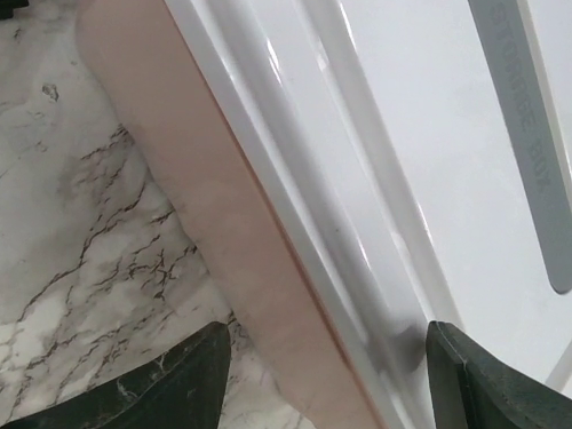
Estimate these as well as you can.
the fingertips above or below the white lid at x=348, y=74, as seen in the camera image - Below.
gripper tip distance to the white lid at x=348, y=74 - 7 centimetres.
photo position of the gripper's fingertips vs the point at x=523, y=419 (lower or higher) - Higher.
